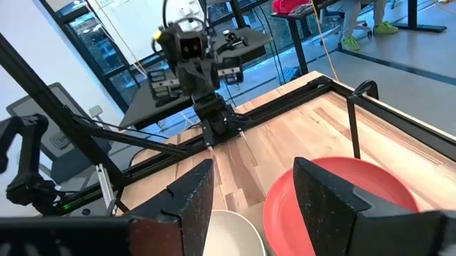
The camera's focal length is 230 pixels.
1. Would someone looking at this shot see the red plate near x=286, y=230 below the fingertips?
Yes
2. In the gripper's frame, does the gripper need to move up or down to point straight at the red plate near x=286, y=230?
Down
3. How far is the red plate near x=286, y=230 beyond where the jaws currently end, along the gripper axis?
169 mm
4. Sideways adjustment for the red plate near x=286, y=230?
Right 67 mm
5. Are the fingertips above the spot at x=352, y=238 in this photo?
Yes
